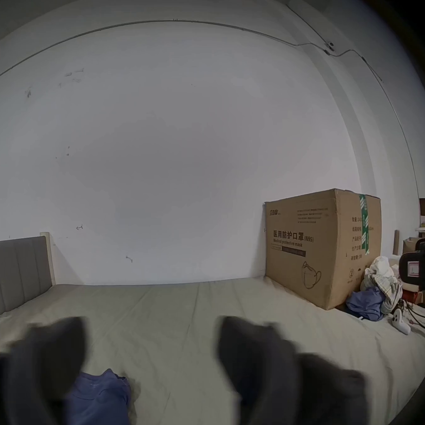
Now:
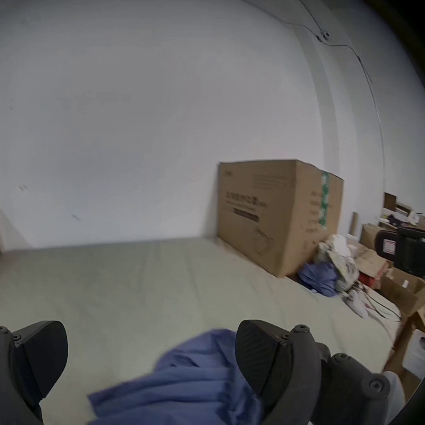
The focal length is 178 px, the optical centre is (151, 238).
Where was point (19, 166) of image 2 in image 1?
[75, 207]
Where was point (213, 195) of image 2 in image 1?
[260, 235]
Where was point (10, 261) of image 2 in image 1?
[61, 292]
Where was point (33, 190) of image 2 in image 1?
[89, 231]
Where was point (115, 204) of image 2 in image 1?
[167, 246]
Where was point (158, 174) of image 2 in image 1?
[207, 218]
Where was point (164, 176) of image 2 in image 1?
[213, 219]
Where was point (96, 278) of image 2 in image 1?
[150, 315]
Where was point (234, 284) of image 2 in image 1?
[285, 320]
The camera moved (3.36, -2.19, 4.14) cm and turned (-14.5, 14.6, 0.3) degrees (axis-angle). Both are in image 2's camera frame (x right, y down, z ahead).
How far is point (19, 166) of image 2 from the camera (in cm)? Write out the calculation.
Same point in image 1: (75, 207)
Lens distortion: too large to triangulate
Depth by eye ~ 83.8 cm
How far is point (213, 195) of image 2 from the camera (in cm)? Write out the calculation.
Same point in image 1: (260, 235)
Lens distortion: too large to triangulate
Depth by eye ~ 112.3 cm
